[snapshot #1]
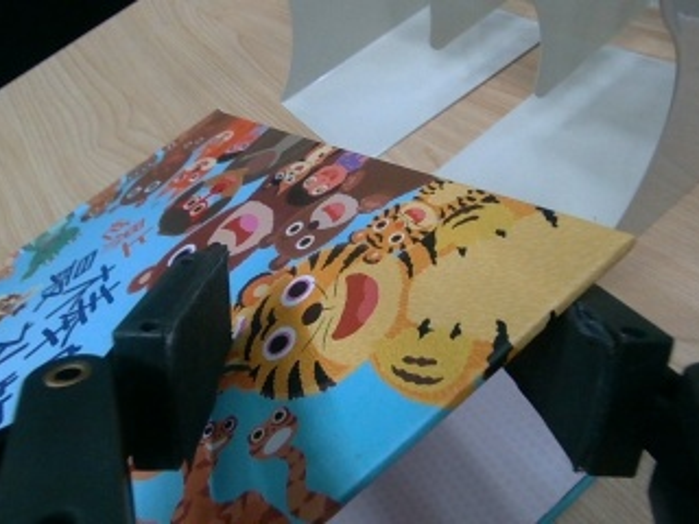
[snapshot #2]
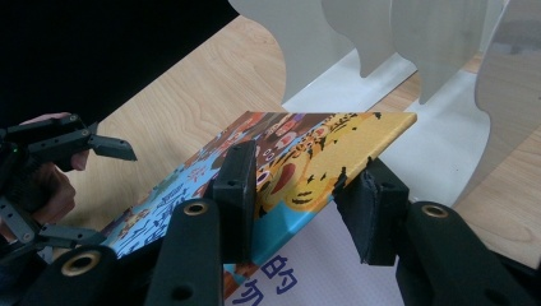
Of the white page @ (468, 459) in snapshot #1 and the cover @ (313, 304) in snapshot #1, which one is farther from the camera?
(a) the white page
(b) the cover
a

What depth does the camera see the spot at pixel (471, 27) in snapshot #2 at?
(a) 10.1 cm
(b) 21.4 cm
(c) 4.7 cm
b

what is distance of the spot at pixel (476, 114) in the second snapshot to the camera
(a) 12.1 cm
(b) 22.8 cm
b

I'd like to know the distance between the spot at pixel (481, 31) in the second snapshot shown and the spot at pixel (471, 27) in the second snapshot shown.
2.0 cm

